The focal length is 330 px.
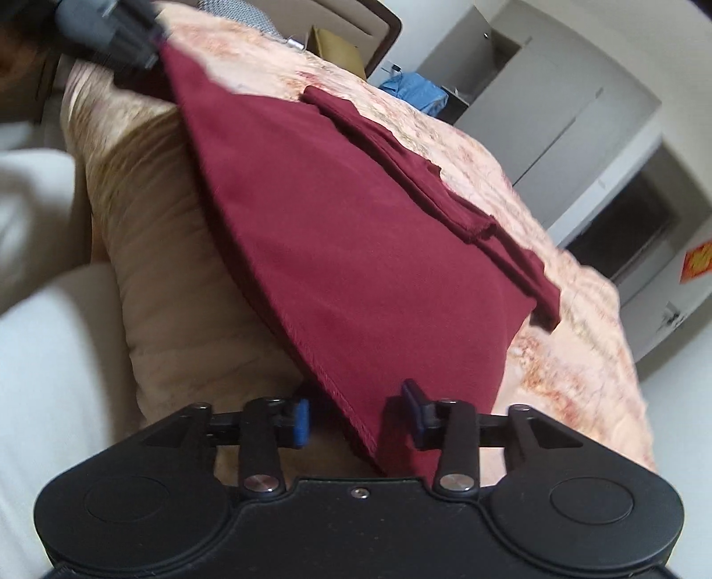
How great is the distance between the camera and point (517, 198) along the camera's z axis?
156.9 centimetres

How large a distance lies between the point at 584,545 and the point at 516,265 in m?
0.403

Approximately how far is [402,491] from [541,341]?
352 millimetres

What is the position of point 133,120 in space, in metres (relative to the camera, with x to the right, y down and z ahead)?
(-0.220, -0.179, 0.226)

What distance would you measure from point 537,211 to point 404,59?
70.19 inches

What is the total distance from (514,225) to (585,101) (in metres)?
2.488

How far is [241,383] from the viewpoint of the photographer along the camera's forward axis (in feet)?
0.473

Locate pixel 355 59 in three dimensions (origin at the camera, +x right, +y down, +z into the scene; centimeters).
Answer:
(-3.9, -150.4, 160.7)

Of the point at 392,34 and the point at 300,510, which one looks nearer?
the point at 300,510

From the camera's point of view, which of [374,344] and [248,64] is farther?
[248,64]

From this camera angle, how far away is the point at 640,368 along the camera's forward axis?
185.8 centimetres

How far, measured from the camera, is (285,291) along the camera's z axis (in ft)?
0.451

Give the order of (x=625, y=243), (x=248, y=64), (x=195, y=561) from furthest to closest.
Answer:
(x=625, y=243) → (x=248, y=64) → (x=195, y=561)

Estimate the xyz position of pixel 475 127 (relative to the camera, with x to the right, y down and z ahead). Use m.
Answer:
(1.066, -1.687, 2.672)

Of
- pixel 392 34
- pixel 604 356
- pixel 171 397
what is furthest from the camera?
pixel 392 34

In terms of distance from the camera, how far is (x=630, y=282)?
3.016 metres

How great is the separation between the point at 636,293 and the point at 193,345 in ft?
10.937

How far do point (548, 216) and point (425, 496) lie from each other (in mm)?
3066

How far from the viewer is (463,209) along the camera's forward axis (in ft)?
1.429

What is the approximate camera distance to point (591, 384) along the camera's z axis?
357mm

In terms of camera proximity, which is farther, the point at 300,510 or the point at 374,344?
the point at 374,344

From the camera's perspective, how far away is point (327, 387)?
0.397 feet

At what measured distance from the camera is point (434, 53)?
2361 mm
